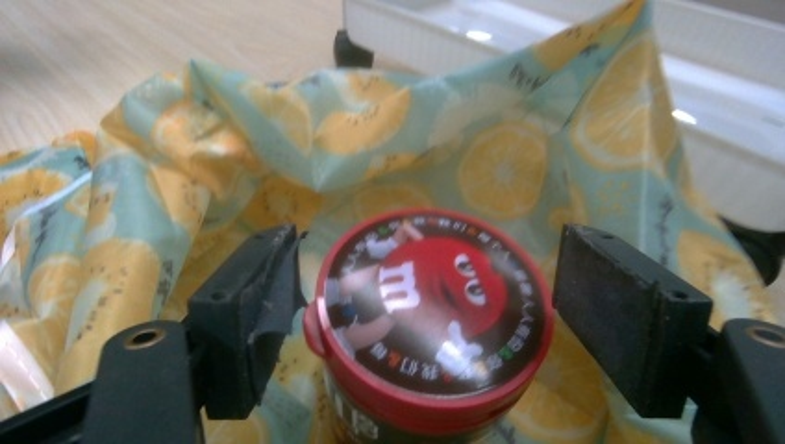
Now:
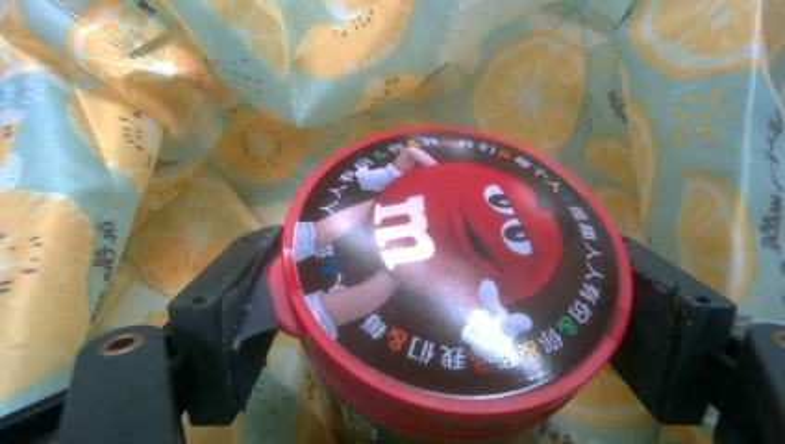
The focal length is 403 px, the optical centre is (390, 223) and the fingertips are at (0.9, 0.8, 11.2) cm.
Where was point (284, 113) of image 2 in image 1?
[305, 181]
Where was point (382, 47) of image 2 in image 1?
[384, 133]
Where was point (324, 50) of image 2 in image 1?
[340, 135]
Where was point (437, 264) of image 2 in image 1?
[421, 311]
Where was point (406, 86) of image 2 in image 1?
[402, 161]
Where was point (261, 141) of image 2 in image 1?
[280, 201]
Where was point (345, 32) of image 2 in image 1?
[356, 122]
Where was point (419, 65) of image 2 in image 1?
[413, 147]
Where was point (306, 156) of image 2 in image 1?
[318, 214]
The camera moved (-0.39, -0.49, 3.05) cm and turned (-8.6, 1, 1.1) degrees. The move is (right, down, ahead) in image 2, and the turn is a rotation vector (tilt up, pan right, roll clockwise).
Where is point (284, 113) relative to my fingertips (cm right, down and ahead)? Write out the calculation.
Match in image 1: (305, 181)
Lens distortion: small
Without the rotation = (305, 181) rotated by (8.6, -1, -1.1) degrees = (294, 120)
Shift in x = 294 - 284 = 10 px
Pixels from centre = 294 - 390 = -96 px
Depth = (focal length × move right - pixels from centre × move ahead) / shift = (403 × (-0.39) - (-96) × 3.05) / 10 = (-157.17 - (-292.8)) / 10 = 135.63 / 10 = 13.6 cm
Right of the camera = (x - centre x) × depth / focal length = (284 - 390) × 13.6 / 403 = -3.6 cm
Down from the camera = (y - centre y) × depth / focal length = (113 - 223) × 13.6 / 403 = -3.7 cm
From the fingertips = (right, down, depth) - fingertips = (-3.6, -3.7, 13.6) - (0.9, 0.8, 11.2) = (-4.5, -4.5, 2.4) cm
Between the fingers? no
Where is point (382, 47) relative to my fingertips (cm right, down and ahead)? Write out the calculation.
Match in image 1: (384, 133)
Lens distortion: small
Without the rotation = (384, 133) rotated by (8.6, -1, -1.1) degrees = (374, 67)
Shift in y = 67 - 47 = 20 px
Pixels from centre = 67 - 223 = -156 px
Depth = (focal length × move down - pixels from centre × move ahead) / shift = (403 × (-0.49) - (-156) × 3.05) / 20 = (-197.47 - (-475.8)) / 20 = 278.33 / 20 = 13.9 cm
Right of the camera = (x - centre x) × depth / focal length = (382 - 390) × 13.9 / 403 = -0.3 cm
Down from the camera = (y - centre y) × depth / focal length = (47 - 223) × 13.9 / 403 = -6.1 cm
From the fingertips = (right, down, depth) - fingertips = (-0.3, -6.1, 13.9) - (0.9, 0.8, 11.2) = (-1.2, -6.9, 2.7) cm
Between the fingers? no
